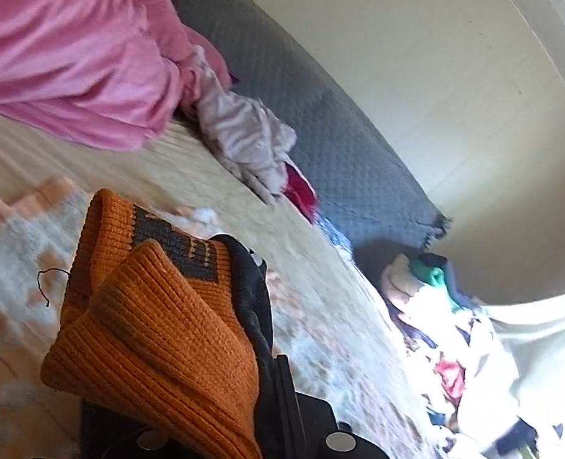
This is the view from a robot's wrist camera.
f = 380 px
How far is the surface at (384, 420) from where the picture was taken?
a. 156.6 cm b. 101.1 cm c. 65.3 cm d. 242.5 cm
c.
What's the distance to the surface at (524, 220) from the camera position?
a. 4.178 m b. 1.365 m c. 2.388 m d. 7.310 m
c.
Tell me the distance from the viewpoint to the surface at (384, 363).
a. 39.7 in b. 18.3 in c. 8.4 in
a.
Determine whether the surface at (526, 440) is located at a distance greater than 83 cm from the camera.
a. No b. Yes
b.
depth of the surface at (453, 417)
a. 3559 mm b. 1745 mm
b.
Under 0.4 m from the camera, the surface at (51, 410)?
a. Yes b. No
a.
